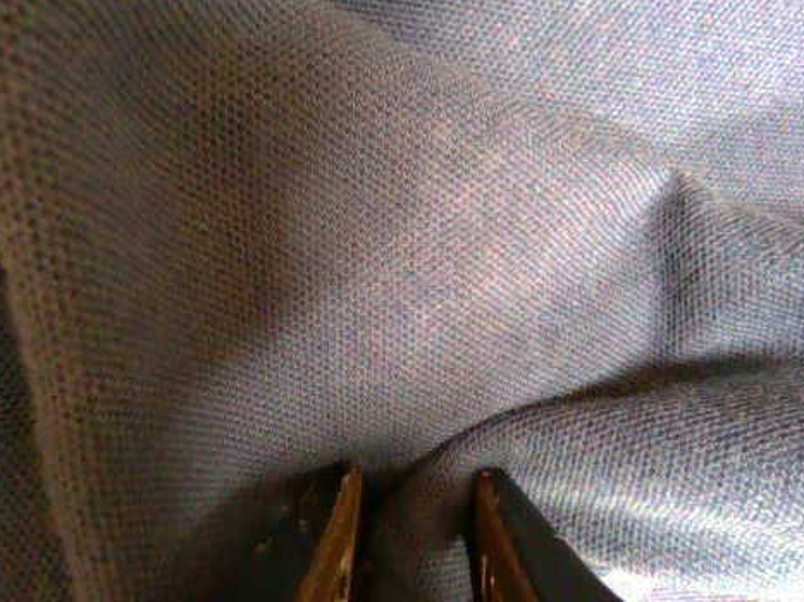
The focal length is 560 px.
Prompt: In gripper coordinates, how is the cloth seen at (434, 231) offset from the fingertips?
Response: right by 3 millimeters; up by 44 millimeters; forward by 8 millimeters

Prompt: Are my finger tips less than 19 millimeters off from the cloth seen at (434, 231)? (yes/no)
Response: no

